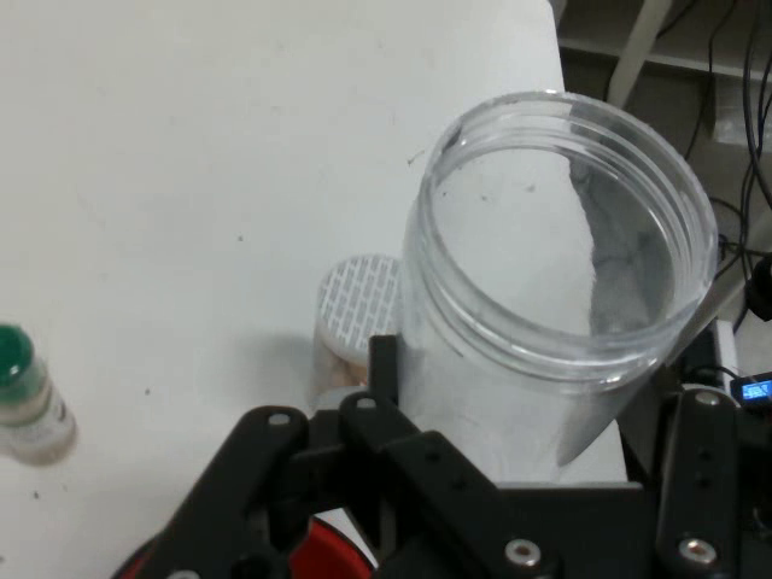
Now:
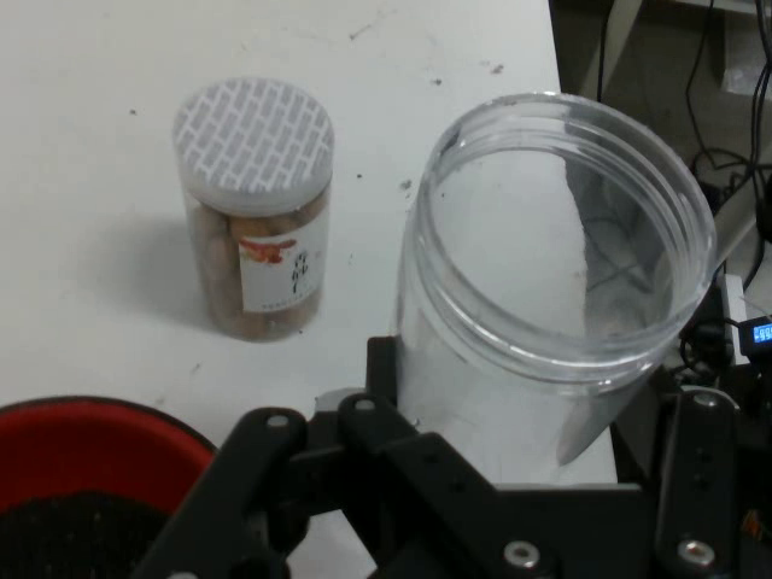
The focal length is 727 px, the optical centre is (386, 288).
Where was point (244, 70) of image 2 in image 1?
[324, 197]
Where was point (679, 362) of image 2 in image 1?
hidden
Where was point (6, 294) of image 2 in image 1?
[158, 403]
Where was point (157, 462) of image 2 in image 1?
[303, 549]
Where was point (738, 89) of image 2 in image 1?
[728, 139]
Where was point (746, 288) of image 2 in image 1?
[736, 333]
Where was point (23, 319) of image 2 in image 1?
[174, 423]
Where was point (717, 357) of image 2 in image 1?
hidden
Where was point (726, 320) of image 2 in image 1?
[719, 367]
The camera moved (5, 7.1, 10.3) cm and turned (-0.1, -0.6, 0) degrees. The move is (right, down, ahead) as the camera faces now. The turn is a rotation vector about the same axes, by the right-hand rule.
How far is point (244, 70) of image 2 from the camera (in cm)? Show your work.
Same point in image 1: (324, 197)
Lens distortion: small
With the camera's turn undone = (324, 197) rotated by (0.1, 0.6, 0) degrees = (332, 196)
Disparity in y = 196 - 70 = 126 px
Pixels from centre = 196 - 288 = -92 px
Depth = (focal length * move down - pixels from centre * move ahead) / disparity = (727 * 7.1 - (-92) * 10.3) / 126 = (5161.7 - (-947.6)) / 126 = 6109.3 / 126 = 48.5 cm
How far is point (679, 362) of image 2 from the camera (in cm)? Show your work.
Same point in image 1: hidden, so can't triangulate
Depth by eye: about 103.0 cm
